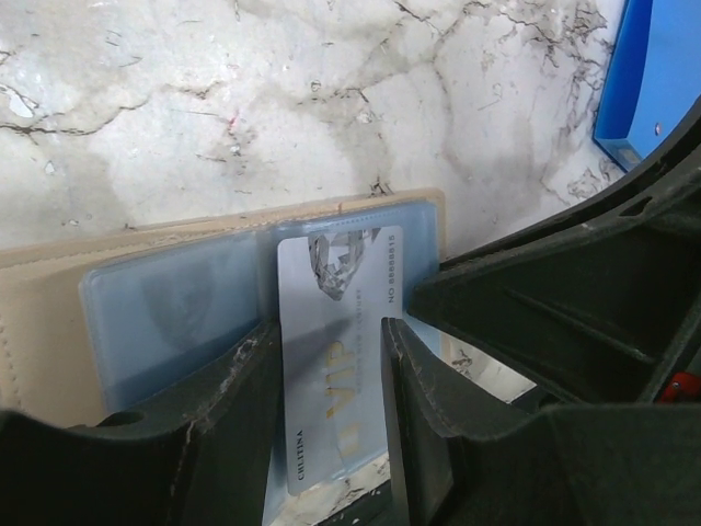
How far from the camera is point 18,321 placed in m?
0.111

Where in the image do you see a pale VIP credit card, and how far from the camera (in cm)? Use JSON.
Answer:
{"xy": [340, 274], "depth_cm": 15.6}

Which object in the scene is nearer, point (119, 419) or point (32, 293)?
point (119, 419)

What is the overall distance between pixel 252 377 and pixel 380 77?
12.1cm

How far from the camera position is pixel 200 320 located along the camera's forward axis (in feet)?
0.433

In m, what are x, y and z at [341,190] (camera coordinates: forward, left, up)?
(0.167, 0.003, 0.026)

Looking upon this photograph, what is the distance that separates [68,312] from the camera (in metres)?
0.117

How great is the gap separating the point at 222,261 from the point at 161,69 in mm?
53

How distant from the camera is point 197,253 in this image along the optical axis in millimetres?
130

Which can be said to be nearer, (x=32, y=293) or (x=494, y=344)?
(x=32, y=293)

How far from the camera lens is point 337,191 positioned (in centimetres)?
16.6

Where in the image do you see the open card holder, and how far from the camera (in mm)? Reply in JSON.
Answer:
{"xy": [151, 296], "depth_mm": 123}

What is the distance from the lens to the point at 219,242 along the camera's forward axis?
0.439 feet

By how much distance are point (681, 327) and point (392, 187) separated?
10.4 centimetres

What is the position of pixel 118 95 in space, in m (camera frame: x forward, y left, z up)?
(0.119, 0.058, 0.042)

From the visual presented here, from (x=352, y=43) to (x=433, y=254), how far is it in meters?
0.082

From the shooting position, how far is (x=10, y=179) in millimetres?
107

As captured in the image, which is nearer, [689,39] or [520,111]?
[520,111]

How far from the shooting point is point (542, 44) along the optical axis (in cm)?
23.6
